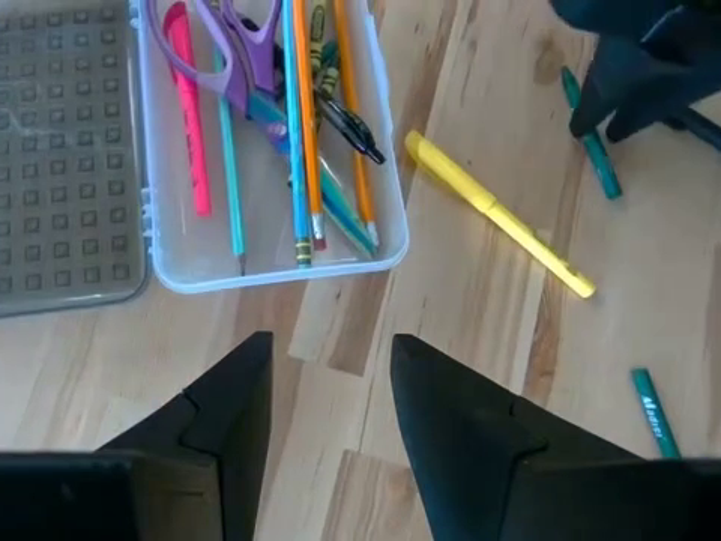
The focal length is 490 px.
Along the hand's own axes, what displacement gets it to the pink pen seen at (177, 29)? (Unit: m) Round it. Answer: left 0.08 m; up 0.10 m; forward 0.24 m
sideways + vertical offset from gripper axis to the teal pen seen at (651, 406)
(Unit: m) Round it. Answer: right 0.18 m; down 0.10 m
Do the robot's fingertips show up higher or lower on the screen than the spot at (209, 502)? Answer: higher
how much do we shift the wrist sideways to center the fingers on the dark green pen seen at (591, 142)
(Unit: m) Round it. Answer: right 0.17 m
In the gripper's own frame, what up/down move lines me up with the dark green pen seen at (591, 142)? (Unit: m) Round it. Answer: up 0.03 m
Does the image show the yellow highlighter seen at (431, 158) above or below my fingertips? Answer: above
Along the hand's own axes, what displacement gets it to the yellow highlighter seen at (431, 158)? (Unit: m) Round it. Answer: right 0.07 m; up 0.02 m; forward 0.19 m
